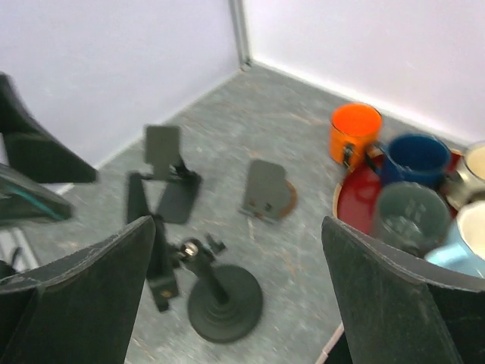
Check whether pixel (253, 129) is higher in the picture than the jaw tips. yes
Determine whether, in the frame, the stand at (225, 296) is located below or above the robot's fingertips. below
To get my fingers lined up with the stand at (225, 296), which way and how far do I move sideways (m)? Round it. 0.02 meters to the left
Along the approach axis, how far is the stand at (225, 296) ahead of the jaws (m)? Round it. 0.07 meters
